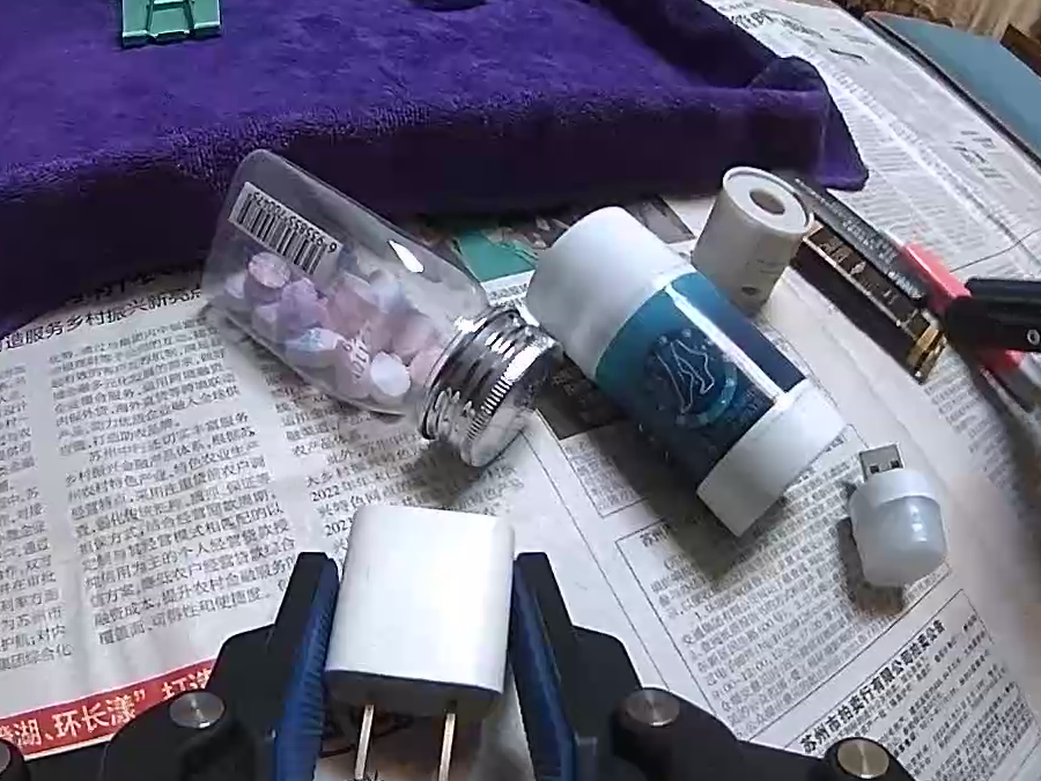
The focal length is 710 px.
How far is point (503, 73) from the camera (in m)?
0.255
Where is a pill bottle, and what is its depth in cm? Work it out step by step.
Location: (389, 328)
Opposite edges: (321, 389), (415, 240)
Span in the image = √((415 − 321)² + (389 − 240)²) = 176 px
True span ≈ 3.7 cm
Depth = focal length × true span ÷ span in the image = 710 × 3.7 ÷ 176 = 14.9 cm
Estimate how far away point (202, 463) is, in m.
0.143
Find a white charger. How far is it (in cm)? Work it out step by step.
Location: (421, 610)
Opposite edges: (331, 634), (506, 663)
Span in the image = √((506 − 331)² + (663 − 634)²) = 177 px
True span ≈ 2.6 cm
Depth = focal length × true span ÷ span in the image = 710 × 2.6 ÷ 177 = 10.4 cm
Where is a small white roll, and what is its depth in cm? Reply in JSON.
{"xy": [755, 228], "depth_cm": 17.6}
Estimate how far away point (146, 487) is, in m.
0.139
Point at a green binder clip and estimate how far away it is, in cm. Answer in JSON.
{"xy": [164, 9], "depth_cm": 24.5}
